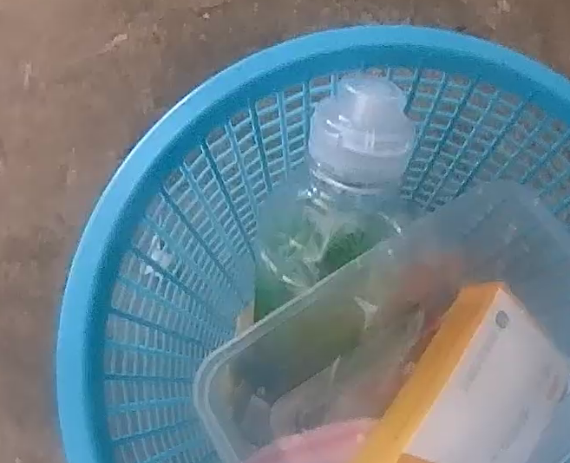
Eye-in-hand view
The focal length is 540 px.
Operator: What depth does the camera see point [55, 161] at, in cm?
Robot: 38.2 cm
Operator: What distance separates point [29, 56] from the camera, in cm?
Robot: 41.1 cm
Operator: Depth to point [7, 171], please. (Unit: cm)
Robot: 38.1 cm
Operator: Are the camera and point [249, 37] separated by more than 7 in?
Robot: yes
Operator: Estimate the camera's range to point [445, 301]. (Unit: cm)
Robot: 23.7 cm
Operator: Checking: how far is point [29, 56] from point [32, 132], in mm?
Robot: 80 mm
